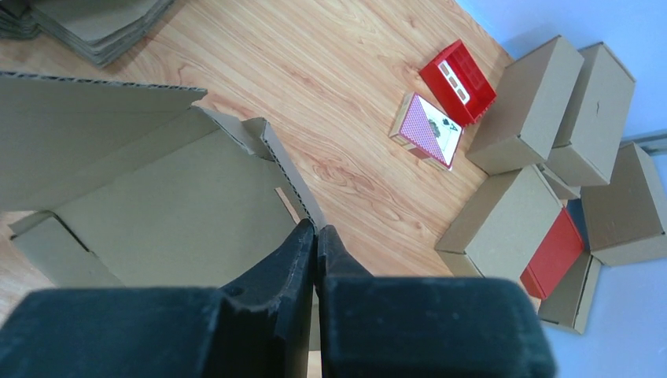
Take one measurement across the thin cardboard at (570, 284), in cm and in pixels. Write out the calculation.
Physical size ≈ 11.1 cm
Edge pixels: (559, 327), (577, 260)
Size in pixels = √((577 - 559)² + (327 - 260)²) = 69 px
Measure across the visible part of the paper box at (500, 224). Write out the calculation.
Physical size ≈ 10.5 cm
Edge pixels: (469, 201), (535, 250)
Size in pixels = √((535 - 469)² + (250 - 201)²) = 82 px
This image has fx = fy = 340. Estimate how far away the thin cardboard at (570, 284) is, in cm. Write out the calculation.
Depth = focal length × physical size / size in pixels = 340 × 11.1 / 69 = 54.7 cm
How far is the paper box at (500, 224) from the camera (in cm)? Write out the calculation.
Depth = focal length × physical size / size in pixels = 340 × 10.5 / 82 = 43.5 cm
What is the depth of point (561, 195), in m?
0.501
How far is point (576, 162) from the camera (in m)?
0.437
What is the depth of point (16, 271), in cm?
26.8
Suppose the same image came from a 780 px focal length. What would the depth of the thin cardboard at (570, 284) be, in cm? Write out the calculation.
Depth = focal length × physical size / size in pixels = 780 × 11.1 / 69 = 125.5 cm
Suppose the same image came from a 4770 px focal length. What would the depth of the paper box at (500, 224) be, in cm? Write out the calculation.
Depth = focal length × physical size / size in pixels = 4770 × 10.5 / 82 = 610.8 cm
